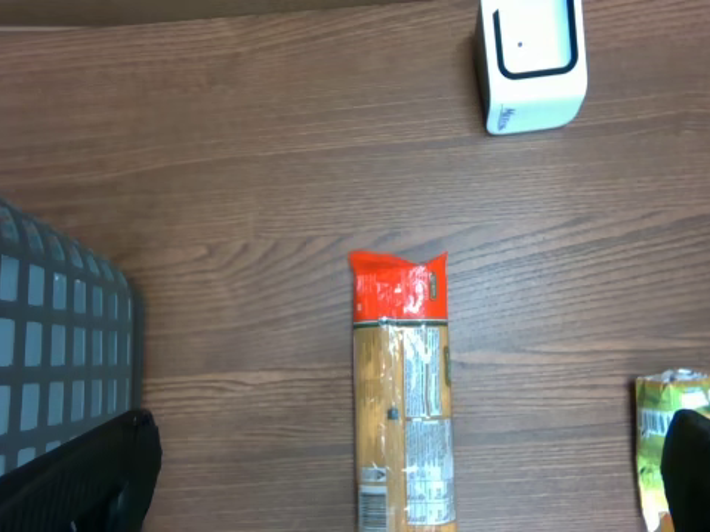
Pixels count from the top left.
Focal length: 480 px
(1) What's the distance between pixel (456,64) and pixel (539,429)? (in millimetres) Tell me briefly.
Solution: About 374 mm apart.
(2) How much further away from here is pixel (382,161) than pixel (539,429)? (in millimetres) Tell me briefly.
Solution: It's 69 mm farther away.
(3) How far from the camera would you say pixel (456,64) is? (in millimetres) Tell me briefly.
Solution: 498 mm or so.
